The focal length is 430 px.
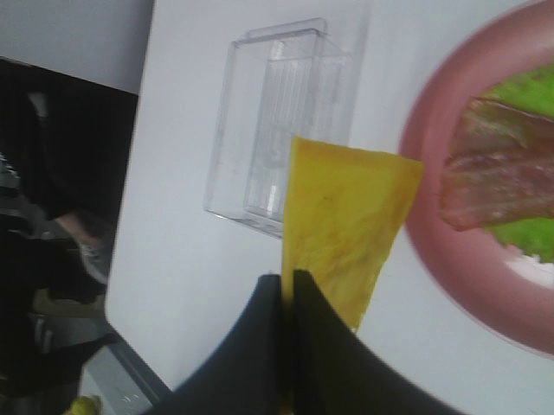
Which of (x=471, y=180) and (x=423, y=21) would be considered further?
(x=423, y=21)

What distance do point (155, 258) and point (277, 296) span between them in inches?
22.22

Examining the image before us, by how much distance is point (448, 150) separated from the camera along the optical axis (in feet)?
0.986

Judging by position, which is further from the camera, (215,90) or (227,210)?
(215,90)

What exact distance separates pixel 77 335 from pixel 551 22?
259.4 centimetres

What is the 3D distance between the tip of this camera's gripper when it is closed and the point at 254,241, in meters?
0.359

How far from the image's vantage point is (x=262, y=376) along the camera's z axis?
0.071 m

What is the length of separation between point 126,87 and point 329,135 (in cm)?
47.3

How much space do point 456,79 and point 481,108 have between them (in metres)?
0.042

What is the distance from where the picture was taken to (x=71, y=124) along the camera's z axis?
2.794 feet

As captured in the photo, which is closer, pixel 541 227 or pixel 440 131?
pixel 541 227

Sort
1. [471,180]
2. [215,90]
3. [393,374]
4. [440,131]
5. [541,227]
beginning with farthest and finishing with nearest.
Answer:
[215,90] → [440,131] → [471,180] → [541,227] → [393,374]

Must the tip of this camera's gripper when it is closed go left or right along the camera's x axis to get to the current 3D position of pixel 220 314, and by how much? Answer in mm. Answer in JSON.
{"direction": "left", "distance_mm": 66}

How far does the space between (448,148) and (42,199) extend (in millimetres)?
854

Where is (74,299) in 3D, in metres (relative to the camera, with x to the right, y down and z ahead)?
(-0.850, 0.453, 1.838)

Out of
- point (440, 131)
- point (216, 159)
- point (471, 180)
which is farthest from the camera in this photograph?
point (216, 159)

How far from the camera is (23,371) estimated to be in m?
1.721

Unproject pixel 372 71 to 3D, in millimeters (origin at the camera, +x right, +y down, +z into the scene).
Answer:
(85, -108, 388)

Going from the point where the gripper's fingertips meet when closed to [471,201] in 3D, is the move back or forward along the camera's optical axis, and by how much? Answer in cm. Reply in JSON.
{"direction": "forward", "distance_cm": 16.2}

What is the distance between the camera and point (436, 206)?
322mm

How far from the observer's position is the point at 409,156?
0.328m

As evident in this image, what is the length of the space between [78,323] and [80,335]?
76 millimetres

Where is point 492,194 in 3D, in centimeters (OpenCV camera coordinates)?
(13.4, 0.2, 27.3)

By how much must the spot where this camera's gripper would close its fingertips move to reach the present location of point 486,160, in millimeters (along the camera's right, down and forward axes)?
(134, -52, 159)

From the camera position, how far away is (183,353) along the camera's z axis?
0.551m

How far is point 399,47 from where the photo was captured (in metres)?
0.373

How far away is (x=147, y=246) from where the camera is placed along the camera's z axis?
652 mm
